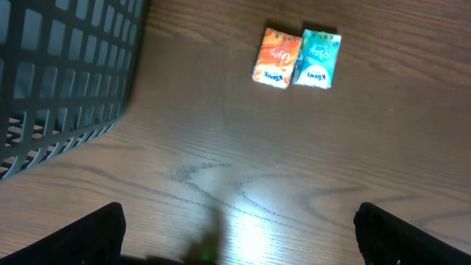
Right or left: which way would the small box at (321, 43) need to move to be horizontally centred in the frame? left
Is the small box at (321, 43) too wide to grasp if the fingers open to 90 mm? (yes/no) no
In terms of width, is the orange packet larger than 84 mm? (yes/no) no
